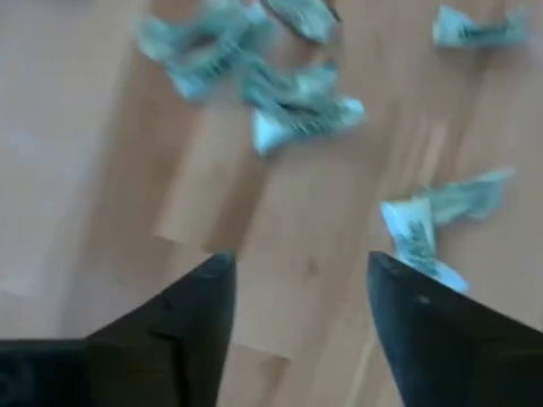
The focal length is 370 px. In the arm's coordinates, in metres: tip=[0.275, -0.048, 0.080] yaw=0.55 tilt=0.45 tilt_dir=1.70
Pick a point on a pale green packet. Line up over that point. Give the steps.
Pale green packet: pixel (458, 33)
Where the gripper would land: (263, 253)
Error right in the image: about 0.111 m
Error up in the image: about 0.123 m
Image right, in the arm's axes = (cos(yaw), sin(yaw)) = (cos(0.55), sin(0.55)) = (0.853, 0.523)
Image up, in the arm's axes = (-sin(yaw), cos(yaw)) = (-0.523, 0.853)
Move = error right * image right + error up * image up = 0.111 * (0.853, 0.523) + 0.123 * (-0.523, 0.853) = (0.030, 0.163) m
New position = tip + move = (0.275, -0.048) + (0.030, 0.163) = (0.305, 0.115) m
Length of the move = sqrt(0.030^2 + 0.163^2) = 0.166 m
Lined up before the move (within 0.02 m)? 0.166 >= 0.02, so no
